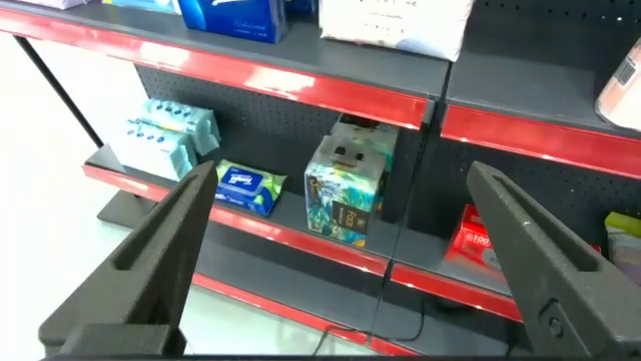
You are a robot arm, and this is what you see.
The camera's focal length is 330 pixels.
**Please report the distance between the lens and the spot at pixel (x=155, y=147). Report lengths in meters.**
0.774

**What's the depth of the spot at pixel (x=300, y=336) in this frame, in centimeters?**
106.8

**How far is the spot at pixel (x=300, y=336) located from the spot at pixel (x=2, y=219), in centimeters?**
136.6

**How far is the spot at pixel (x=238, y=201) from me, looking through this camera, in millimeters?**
759

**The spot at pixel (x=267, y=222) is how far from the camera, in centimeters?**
74.4

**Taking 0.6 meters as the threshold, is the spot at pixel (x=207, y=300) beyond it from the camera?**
Yes.

